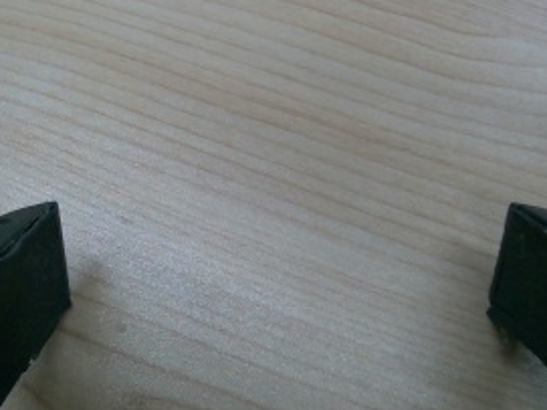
Input: From this vantage point, how far off is point (208, 47) in centimetres?
Output: 12.5 cm.
Input: From the camera, how far is point (336, 217) in centimetres?
Output: 10.5 cm.
Input: Is distance camera to point (51, 382) smaller than 4.3 cm?
Output: No.
Input: What's the camera depth reading for point (176, 97) in centimetres?
Output: 11.6 cm.
Input: what is the distance from camera to point (358, 138) minus the distance to point (378, 364)
(Unit: centimetres)
Output: 2.3 cm.
Input: Estimate how far from the lens point (91, 140) is. (Unit: centimetres)
Output: 10.9 cm.
